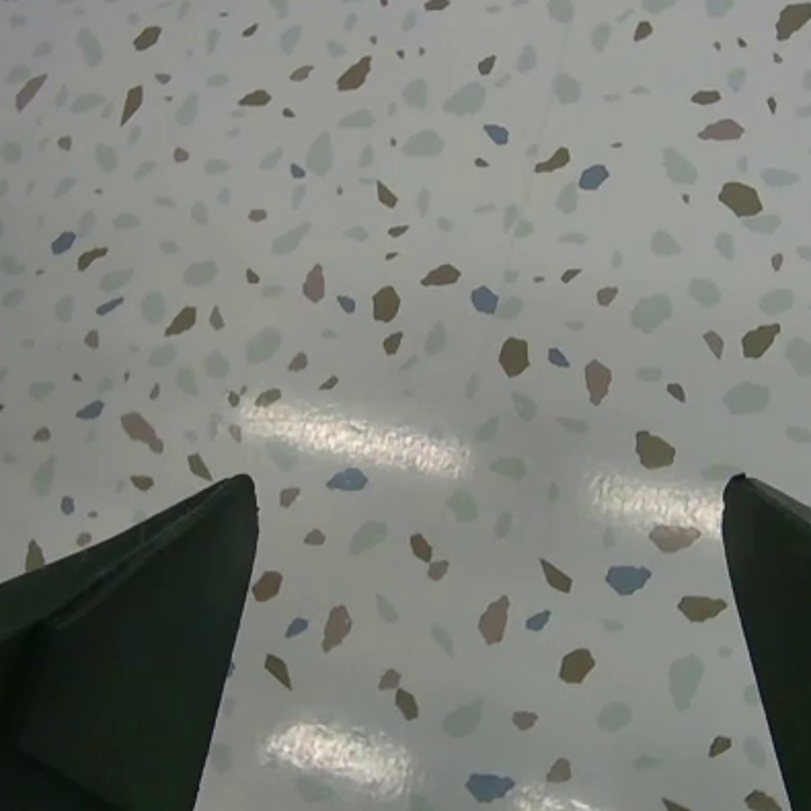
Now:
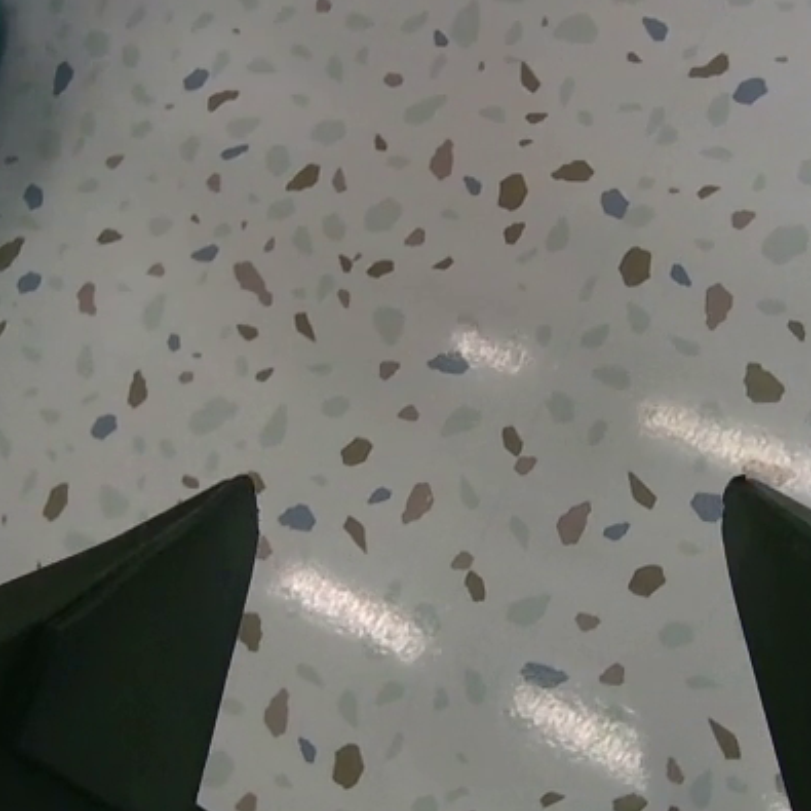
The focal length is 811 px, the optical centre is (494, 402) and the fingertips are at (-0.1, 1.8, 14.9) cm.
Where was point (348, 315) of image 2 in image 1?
[241, 449]
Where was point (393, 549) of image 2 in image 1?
[317, 680]
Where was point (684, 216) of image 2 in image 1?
[552, 301]
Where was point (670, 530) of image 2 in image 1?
[591, 610]
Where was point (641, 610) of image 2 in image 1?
[576, 698]
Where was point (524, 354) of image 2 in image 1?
[419, 459]
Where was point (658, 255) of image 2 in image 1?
[533, 342]
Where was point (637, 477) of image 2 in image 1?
[549, 562]
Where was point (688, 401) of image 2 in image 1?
[586, 478]
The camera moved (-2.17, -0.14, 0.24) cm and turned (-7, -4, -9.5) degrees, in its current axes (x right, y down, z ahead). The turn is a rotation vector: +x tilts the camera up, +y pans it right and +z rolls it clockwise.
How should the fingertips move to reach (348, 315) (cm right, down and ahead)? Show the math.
Match in image 1: (241, 449)
Lens distortion: small
With the camera's turn undone = (241, 449) rotated by (7, 4, 9.5) degrees = (305, 313)
Disparity in x = 305 - 348 = -43 px
Pixels from centre = 305 - 494 = -189 px
Depth = (focal length * move right - pixels from centre * move ahead) / disparity = (811 * (-2.17) - (-189) * 0.24) / (-43) = (-1759.87 - (-45.36)) / (-43) = -1714.51 / (-43) = 39.9 cm
Right of the camera = (x - centre x) * depth / focal length = (348 - 494) * 39.9 / 811 = -7.2 cm
Down from the camera = (y - centre y) * depth / focal length = (315 - 402) * 39.9 / 811 = -4.3 cm
Offset = (right, down, depth) - fingertips = (-7.2, -4.3, 39.9) - (-0.1, 1.8, 14.9) = (-7.1, -6.1, 25.0) cm
If I closed now, would that point be between the fingertips? no
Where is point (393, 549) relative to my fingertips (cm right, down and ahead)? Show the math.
Match in image 1: (317, 680)
Lens distortion: small
With the camera's turn undone = (317, 680) rotated by (7, 4, 9.5) degrees = (347, 544)
Disparity in x = 347 - 393 = -46 px
Pixels from centre = 347 - 494 = -147 px
Depth = (focal length * move right - pixels from centre * move ahead) / disparity = (811 * (-2.17) - (-147) * 0.24) / (-46) = (-1759.87 - (-35.28)) / (-46) = -1724.59 / (-46) = 37.5 cm
Right of the camera = (x - centre x) * depth / focal length = (393 - 494) * 37.5 / 811 = -4.7 cm
Down from the camera = (y - centre y) * depth / focal length = (549 - 402) * 37.5 / 811 = 6.8 cm
Offset = (right, down, depth) - fingertips = (-4.7, 6.8, 37.5) - (-0.1, 1.8, 14.9) = (-4.6, 5.0, 22.6) cm
If I closed now, would that point be between the fingertips? no
